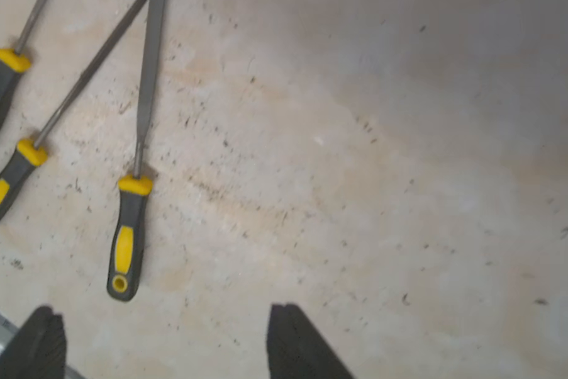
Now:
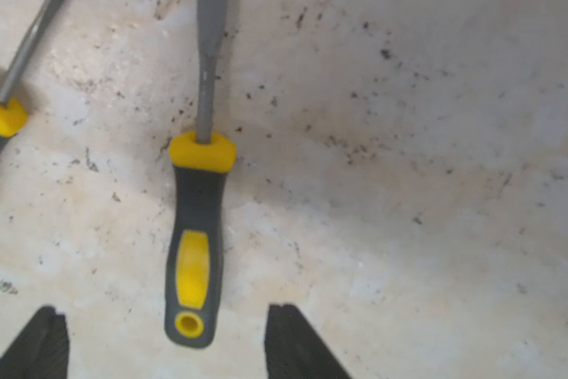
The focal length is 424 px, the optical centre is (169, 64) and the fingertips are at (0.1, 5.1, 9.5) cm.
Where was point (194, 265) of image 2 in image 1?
[124, 248]
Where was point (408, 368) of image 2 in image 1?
[245, 331]
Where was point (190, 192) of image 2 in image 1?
[127, 206]
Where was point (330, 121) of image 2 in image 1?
[201, 175]
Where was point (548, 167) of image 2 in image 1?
[303, 210]
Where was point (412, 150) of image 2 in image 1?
[240, 194]
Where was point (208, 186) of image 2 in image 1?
[136, 202]
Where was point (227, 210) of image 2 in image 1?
[148, 221]
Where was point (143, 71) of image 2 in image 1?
[110, 139]
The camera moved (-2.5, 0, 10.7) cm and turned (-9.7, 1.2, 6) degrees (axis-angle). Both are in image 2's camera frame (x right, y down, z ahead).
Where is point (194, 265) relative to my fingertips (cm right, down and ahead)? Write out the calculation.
Same point in image 1: (124, 248)
Lens distortion: small, but non-square pixels can throw off triangulation
Depth ≈ 11.3 cm
Right of the camera ≈ 0.7 cm
Down from the camera ≈ 5.0 cm
From the fingertips = (right, down, depth) - fingertips = (0.7, 5.0, 11.3) - (0.1, 5.1, 9.5) = (0.6, -0.1, 1.8) cm
Between the fingers? no
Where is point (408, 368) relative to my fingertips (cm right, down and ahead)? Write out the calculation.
Same point in image 1: (245, 331)
Lens distortion: small
With the camera's turn undone = (245, 331) rotated by (9.7, -1.2, -6) degrees = (252, 231)
Disparity in x = 252 - 408 = -156 px
Pixels from centre = 252 - 169 = 83 px
Depth = (focal length × move right - pixels from centre × move ahead) / disparity = (424 × (-2.5) - 83 × 10.7) / (-156) = (-1060 - 888.1) / (-156) = -1948.1 / (-156) = 12.5 cm
Right of the camera ≈ 7.1 cm
Down from the camera ≈ 8.4 cm
From the fingertips = (right, down, depth) - fingertips = (7.1, 8.4, 12.5) - (0.1, 5.1, 9.5) = (7.0, 3.3, 3.0) cm
Between the fingers? no
